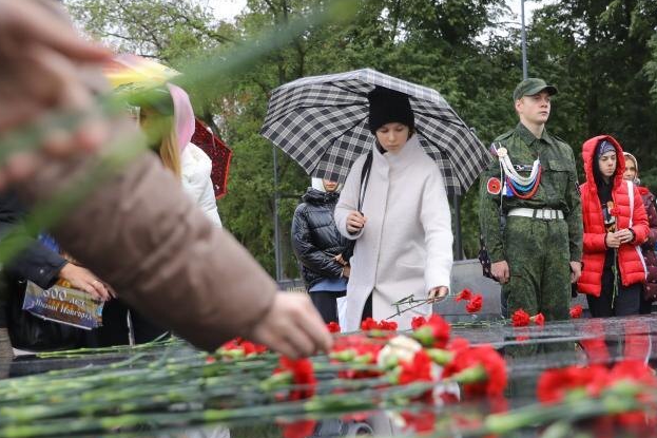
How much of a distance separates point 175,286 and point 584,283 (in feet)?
26.6

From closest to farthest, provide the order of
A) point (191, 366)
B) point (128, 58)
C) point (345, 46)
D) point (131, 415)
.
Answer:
point (128, 58)
point (131, 415)
point (191, 366)
point (345, 46)

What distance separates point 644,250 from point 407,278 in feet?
17.1

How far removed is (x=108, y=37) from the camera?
33174mm

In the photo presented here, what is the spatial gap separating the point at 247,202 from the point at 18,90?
3380cm

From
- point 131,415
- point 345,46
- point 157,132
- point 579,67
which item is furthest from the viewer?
point 579,67

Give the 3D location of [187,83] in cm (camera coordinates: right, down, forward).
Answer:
(-14, -13, 128)

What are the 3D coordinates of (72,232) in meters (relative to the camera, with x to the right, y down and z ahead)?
(-0.35, 0.02, 1.79)

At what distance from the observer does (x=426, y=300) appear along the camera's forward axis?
5.83m

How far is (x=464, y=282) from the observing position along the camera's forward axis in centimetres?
1484

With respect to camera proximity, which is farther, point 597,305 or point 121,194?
point 597,305

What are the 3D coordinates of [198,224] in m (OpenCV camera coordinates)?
(-0.19, 0.01, 1.88)

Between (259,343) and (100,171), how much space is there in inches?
34.6

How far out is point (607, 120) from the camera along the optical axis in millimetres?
32518

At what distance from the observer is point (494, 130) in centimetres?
2710

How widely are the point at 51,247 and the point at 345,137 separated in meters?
3.44

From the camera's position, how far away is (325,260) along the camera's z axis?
9103 mm

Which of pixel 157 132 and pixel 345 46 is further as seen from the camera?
pixel 345 46

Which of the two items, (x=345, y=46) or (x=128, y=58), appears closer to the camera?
(x=128, y=58)

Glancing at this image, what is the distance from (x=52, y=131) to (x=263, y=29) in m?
0.41

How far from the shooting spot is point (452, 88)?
26.7m

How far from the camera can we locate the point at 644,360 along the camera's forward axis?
10.7 ft

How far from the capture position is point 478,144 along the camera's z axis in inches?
303
